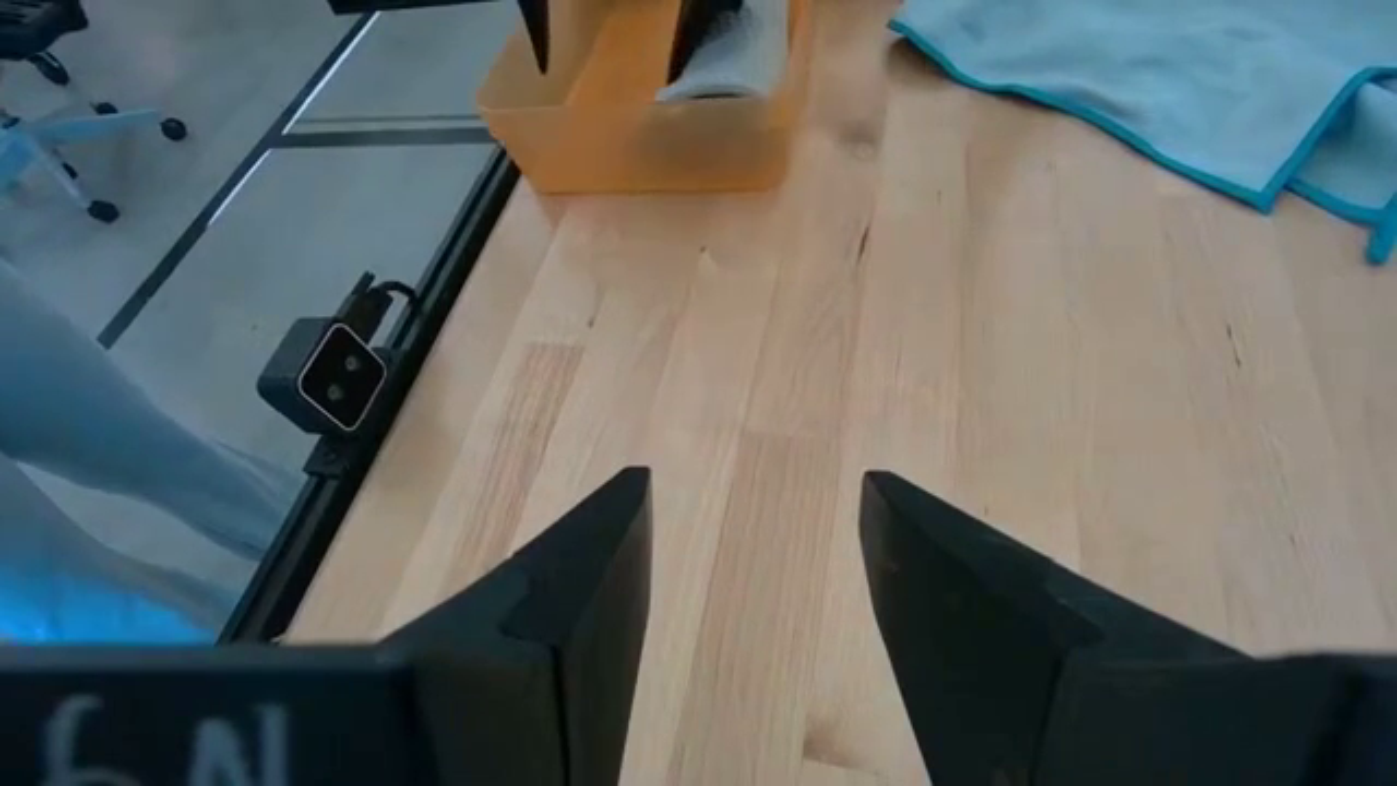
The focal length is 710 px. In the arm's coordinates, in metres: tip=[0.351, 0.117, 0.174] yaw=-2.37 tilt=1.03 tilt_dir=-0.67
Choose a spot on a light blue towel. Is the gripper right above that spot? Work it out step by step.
Light blue towel: pixel (1238, 86)
Where the gripper would land: (834, 751)
Gap right in the picture ≈ 0.251 m
Gap up in the picture ≈ 0.308 m
Picture right, in the arm's axes = (cos(yaw), sin(yaw)) = (cos(-2.37), sin(-2.37)) = (-0.717, -0.697)
Picture up, in the arm's axes = (-sin(yaw), cos(yaw)) = (0.697, -0.717)
Move = gap right × picture right + gap up × picture up = 0.251 × (-0.717, -0.697) + 0.308 × (0.697, -0.717) = (0.035, -0.396) m
Goal = tip + move = (0.351, 0.117) + (0.035, -0.396) = (0.386, -0.279) m
Length of the move = √(0.035² + (-0.396)²) = 0.398 m
Lined up (within 0.02 m)? 0.398 ≥ 0.02, so no
